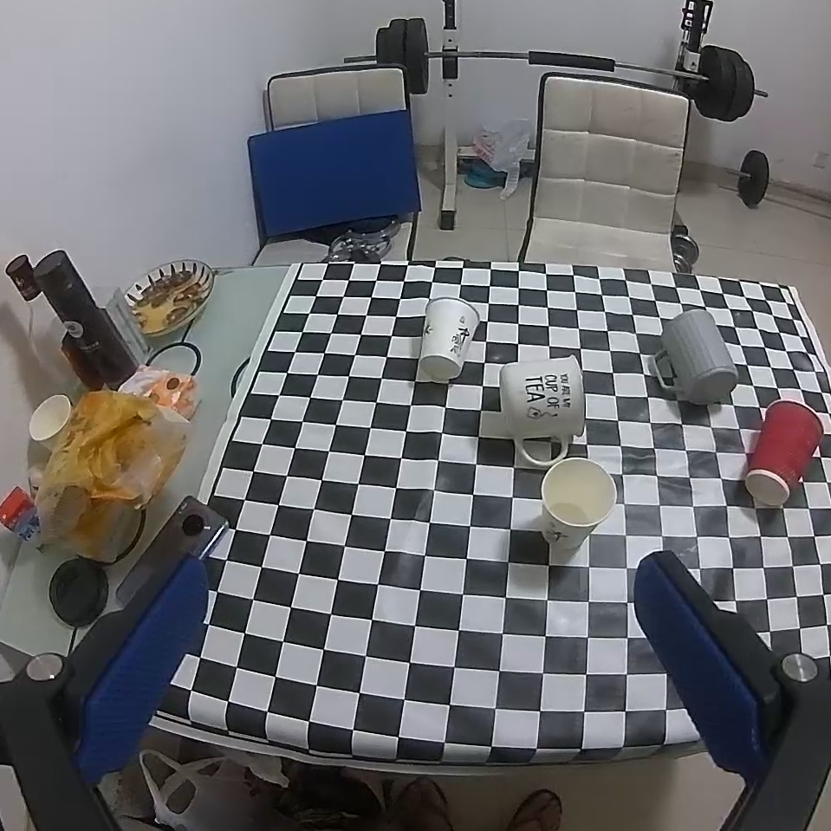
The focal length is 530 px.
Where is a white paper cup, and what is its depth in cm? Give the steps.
Location: (449, 322)
Opposite edges: (443, 382), (455, 298)
Size in the image = √((455 − 443)² + (382 − 298)²) = 85 px
True size ≈ 11.1 cm
Depth = focal length × true size / size in the image = 530 × 11.1 / 85 = 69.2 cm
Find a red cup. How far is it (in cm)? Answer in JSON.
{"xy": [791, 431], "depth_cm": 52.0}
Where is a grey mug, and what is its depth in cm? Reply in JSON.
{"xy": [695, 365], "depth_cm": 60.2}
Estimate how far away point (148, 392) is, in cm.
64.3
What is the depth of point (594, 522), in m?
0.484
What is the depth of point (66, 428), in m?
0.480
